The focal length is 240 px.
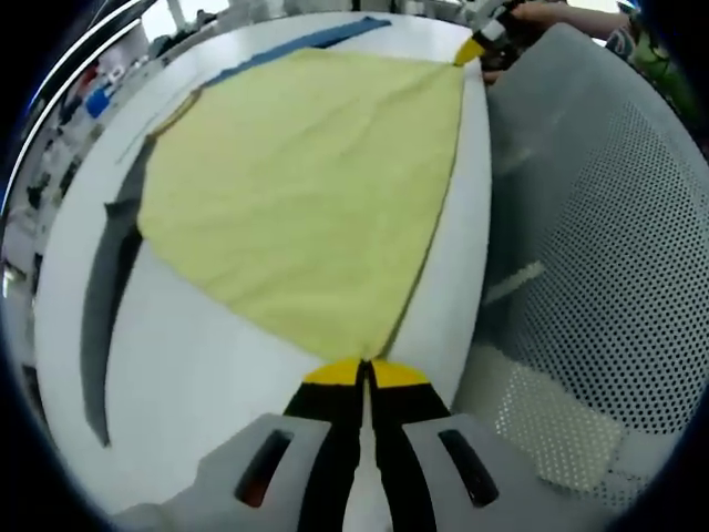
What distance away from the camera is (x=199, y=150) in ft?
0.611

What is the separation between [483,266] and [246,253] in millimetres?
163

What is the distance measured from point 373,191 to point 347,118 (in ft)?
0.295

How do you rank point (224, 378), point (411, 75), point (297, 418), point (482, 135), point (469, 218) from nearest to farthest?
1. point (297, 418)
2. point (224, 378)
3. point (469, 218)
4. point (482, 135)
5. point (411, 75)

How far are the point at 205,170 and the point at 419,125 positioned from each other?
20.4 centimetres

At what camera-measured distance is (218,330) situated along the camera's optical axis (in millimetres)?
131

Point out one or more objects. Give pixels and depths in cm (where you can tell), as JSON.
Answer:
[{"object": "dark grey band", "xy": [111, 288]}, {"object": "white bench", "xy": [212, 366], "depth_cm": 12.3}]

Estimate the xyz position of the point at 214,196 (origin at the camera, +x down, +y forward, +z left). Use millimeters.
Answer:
(-54, 163, 124)

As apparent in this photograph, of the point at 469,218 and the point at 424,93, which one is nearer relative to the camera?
the point at 469,218

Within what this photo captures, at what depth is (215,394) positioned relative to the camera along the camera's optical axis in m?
0.116

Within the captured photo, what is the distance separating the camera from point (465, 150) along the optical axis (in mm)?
176

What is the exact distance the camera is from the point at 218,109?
0.699ft

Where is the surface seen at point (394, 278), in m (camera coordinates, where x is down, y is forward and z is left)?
(0.010, 0.141, -0.019)

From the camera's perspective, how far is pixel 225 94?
0.227 metres

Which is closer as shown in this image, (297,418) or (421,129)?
(297,418)

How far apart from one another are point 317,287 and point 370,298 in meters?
0.032

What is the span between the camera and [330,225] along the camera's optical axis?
152mm

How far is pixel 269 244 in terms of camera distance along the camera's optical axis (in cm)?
14.8
